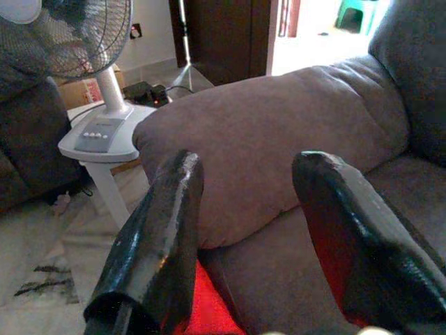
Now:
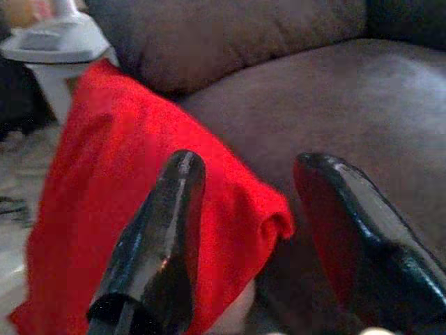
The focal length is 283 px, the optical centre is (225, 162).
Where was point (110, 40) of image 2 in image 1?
hidden
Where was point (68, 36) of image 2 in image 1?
[116, 137]
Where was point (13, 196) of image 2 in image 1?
[59, 266]
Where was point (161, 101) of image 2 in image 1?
[205, 294]
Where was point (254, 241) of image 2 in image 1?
out of view
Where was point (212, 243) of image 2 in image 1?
out of view
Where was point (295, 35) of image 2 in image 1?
hidden
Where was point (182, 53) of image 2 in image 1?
[224, 224]
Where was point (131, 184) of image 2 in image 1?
out of view
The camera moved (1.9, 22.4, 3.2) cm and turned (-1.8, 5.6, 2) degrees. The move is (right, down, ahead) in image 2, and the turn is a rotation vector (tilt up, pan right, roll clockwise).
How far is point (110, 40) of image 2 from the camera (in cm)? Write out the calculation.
Match in image 1: hidden, so can't triangulate
Depth by eye: about 40.0 cm
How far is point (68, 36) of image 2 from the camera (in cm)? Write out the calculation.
Match in image 1: (116, 137)
Lens distortion: small
With the camera's turn undone = (116, 137) rotated by (1.8, -5.6, -2) degrees = (81, 131)
Parallax in y = 131 - 36 = 95 px
Pixels from centre = 131 - 162 = -31 px
Depth = (focal length * move down - pixels from centre * move ahead) / parallax = (283 * 22.4 - (-31) * 3.2) / 95 = (6339.2 - (-99.2)) / 95 = 6438.4 / 95 = 67.8 cm
